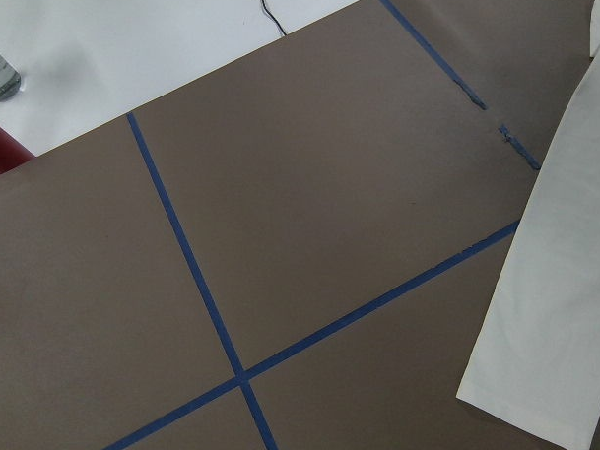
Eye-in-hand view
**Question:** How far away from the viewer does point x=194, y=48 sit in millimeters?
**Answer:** 820

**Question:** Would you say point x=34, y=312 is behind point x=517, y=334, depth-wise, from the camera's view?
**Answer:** yes

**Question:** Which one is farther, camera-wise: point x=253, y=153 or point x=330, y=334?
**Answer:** point x=253, y=153

